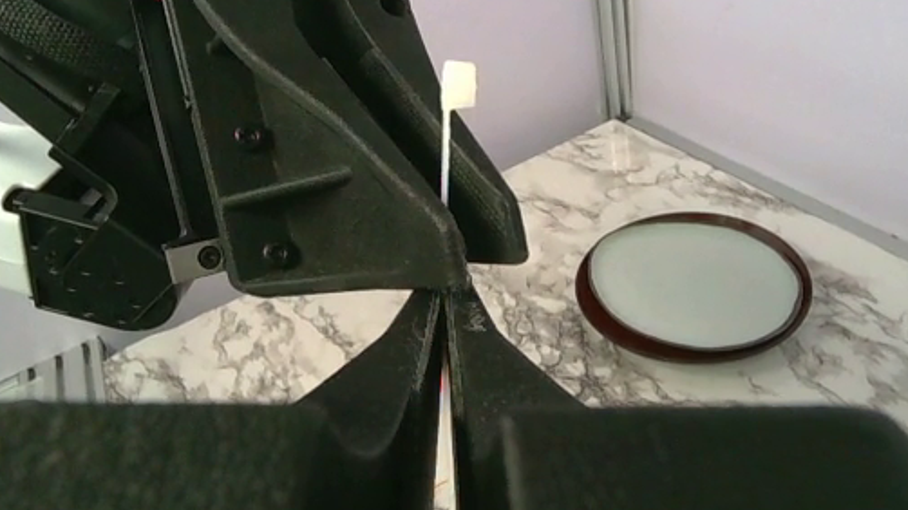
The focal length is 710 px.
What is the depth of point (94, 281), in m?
0.279
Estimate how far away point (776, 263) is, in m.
0.638
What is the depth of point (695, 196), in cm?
79.2
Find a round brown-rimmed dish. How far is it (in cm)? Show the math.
Location: (605, 322)
Endpoints: (576, 287), (811, 287)
Span in pixels = 811 − 576 = 235 px
Real span ≈ 20.2 cm
Depth = focal length × real span ÷ span in pixels = 710 × 20.2 ÷ 235 = 61.0 cm
